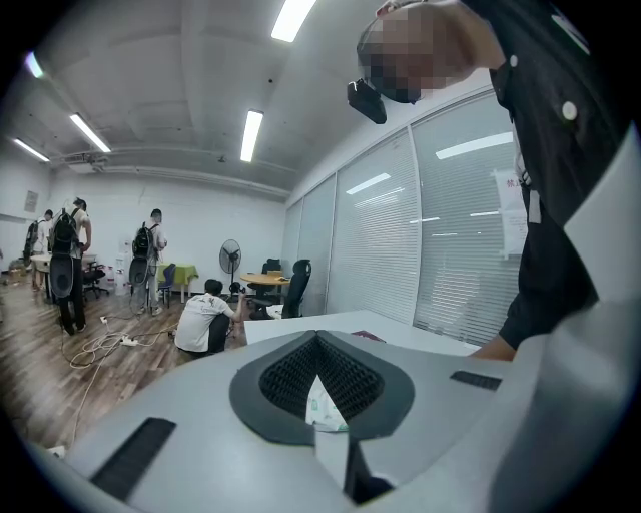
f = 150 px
Distance of the spot at [337, 203] relative to the spot at [288, 306]? Use m.
Answer: Approx. 1.37 meters.
What's the distance to the spot at [337, 203] from the camera position? Use m.
Answer: Approx. 1.88 meters.
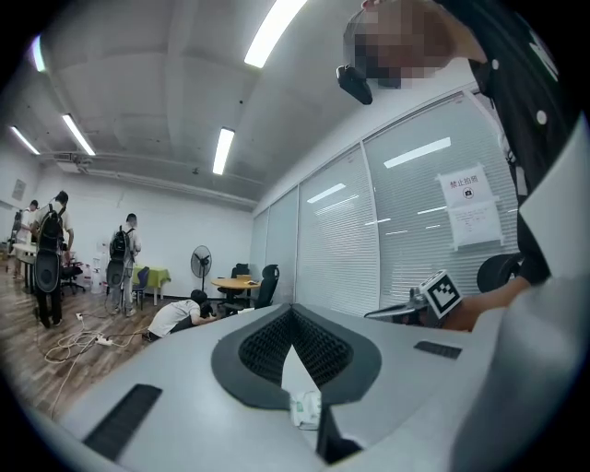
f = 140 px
Distance of the spot at [361, 176] relative to the spot at [384, 257]? Use m.
Answer: Approx. 0.77 meters.
What's the distance to the spot at [384, 257] from the camera position? Use m.
Answer: Approx. 0.93 meters.
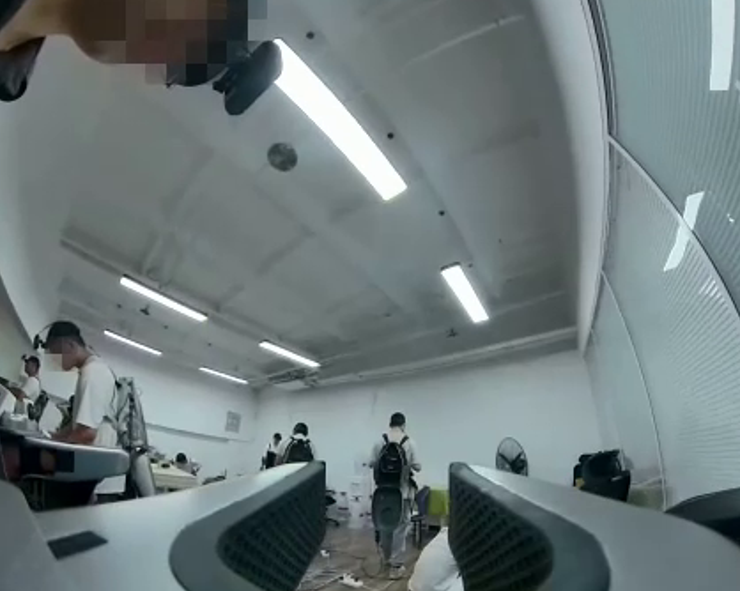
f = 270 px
Distance of the spot at [186, 239] relative to the spot at [195, 151]? Use m.
Answer: Approx. 1.44 meters.
What's the distance to the spot at [413, 153] from the camera position? Use m.
Answer: Approx. 2.42 meters.
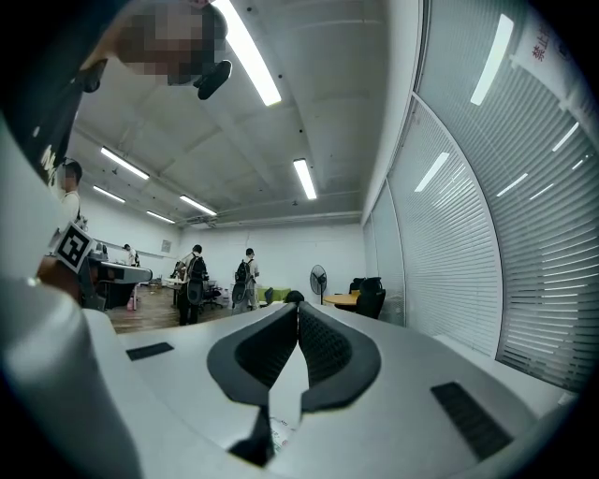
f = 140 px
Distance of the spot at [238, 178] relative to the spot at [179, 246]? Use m.
Answer: Approx. 5.10 meters.
What's the distance to the spot at [179, 246] from the camera position? Use m.
Answer: Approx. 5.73 meters.
